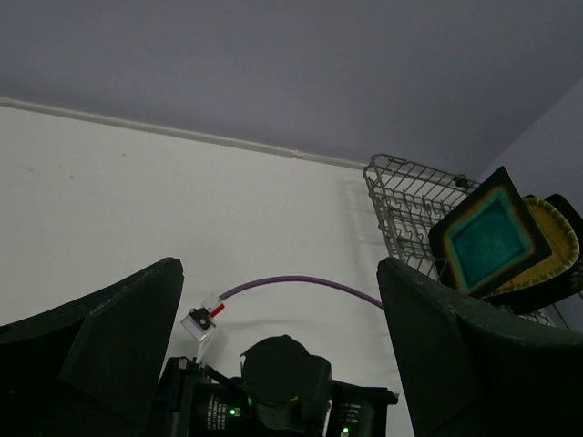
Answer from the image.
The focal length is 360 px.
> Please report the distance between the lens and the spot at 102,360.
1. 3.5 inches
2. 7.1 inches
1
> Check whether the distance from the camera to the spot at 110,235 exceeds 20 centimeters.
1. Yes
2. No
1
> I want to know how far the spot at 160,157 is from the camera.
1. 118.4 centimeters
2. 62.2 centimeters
2
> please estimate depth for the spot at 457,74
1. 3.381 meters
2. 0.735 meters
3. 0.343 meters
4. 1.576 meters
2
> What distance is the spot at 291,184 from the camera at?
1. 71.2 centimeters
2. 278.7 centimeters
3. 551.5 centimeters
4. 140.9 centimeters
1
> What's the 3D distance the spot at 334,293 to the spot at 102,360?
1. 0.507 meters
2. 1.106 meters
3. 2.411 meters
1
